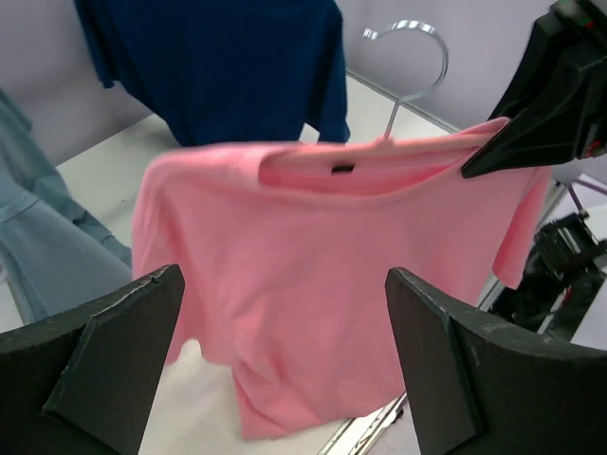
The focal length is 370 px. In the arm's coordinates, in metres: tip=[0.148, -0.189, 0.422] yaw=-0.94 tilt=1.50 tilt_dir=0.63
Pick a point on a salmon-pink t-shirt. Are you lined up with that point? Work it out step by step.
Salmon-pink t-shirt: at (285, 250)
Spot straight below the gripper: (281, 420)
Gap right in the image ≈ 0.000 m
Gap up in the image ≈ 0.100 m
Image right, in the arm's axes = (cos(yaw), sin(yaw)) = (cos(-0.94), sin(-0.94)) = (0.590, -0.808)
Image up, in the arm's axes = (-sin(yaw), cos(yaw)) = (0.808, 0.590)
Move = gap right × image right + gap up × image up = 0.000 × (0.590, -0.808) + 0.100 × (0.808, 0.590) = (0.081, 0.059) m
Target = tip + move = (0.148, -0.189) + (0.081, 0.059) = (0.229, -0.130) m
Length of the move = √(0.081² + 0.059²) = 0.100 m
Lined up (within 0.02 m)? 0.100 ≥ 0.02, so no
